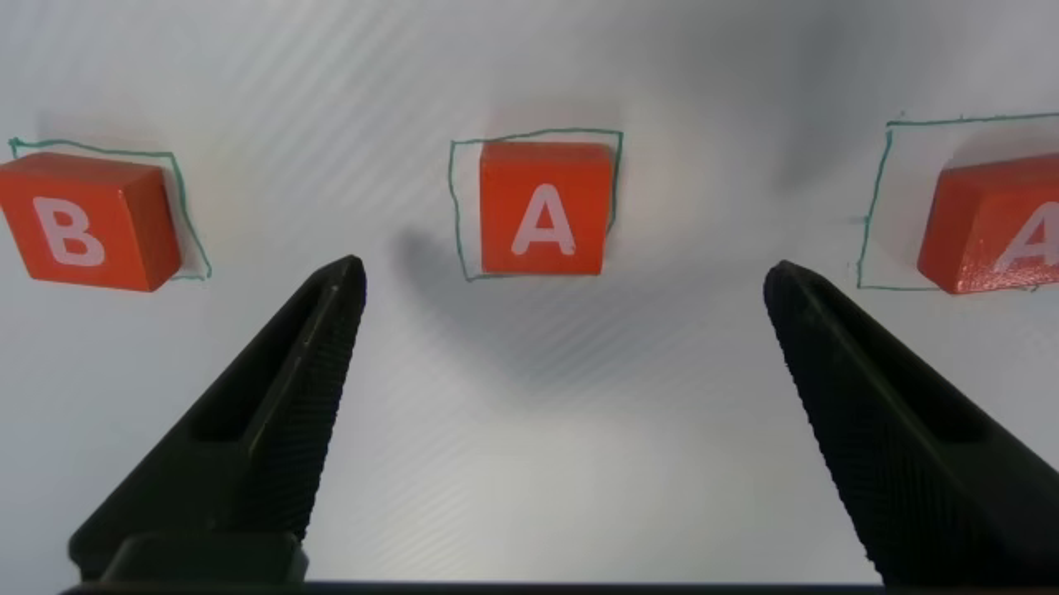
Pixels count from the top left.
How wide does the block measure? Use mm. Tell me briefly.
Around 30 millimetres across.
